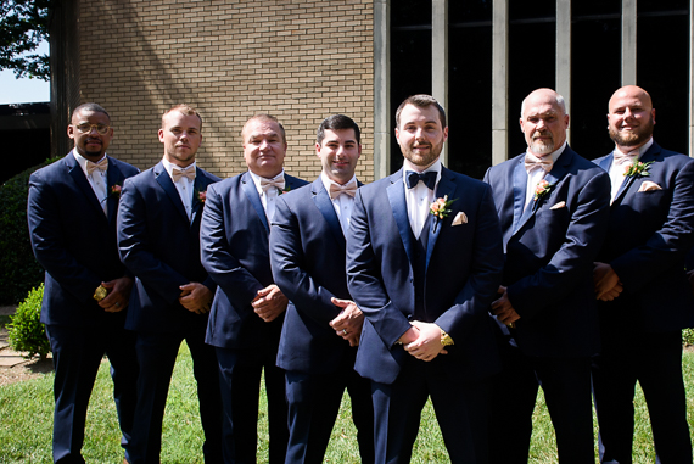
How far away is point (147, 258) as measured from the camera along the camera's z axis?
4382mm

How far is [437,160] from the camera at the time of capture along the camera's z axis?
3.49 metres

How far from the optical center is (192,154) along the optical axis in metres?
4.69

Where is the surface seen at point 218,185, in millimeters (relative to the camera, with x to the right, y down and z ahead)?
(-836, -308, 4433)

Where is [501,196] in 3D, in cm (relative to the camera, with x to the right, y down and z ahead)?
(92, -21, 380)

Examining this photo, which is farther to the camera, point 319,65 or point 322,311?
point 319,65

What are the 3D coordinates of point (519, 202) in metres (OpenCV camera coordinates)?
(1.00, -0.17, 3.68)

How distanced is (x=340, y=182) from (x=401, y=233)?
67 cm

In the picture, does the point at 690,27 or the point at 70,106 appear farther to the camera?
the point at 70,106

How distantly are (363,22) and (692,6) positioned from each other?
5119 millimetres

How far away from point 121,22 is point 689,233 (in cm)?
1154

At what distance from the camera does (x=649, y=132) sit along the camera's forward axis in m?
3.84

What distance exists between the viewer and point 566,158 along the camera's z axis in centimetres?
363

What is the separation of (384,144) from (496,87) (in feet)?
6.72

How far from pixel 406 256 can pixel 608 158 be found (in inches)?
66.7

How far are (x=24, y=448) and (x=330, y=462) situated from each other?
249 cm

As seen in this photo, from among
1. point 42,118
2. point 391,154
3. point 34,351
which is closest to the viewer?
point 34,351

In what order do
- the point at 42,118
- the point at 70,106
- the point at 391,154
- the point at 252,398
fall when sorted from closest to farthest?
the point at 252,398 → the point at 391,154 → the point at 70,106 → the point at 42,118

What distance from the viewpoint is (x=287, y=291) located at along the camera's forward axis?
12.0 feet

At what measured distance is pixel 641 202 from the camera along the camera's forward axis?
3.63m

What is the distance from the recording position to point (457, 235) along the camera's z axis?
3300 mm

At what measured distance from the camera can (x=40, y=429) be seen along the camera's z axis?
6.02 meters
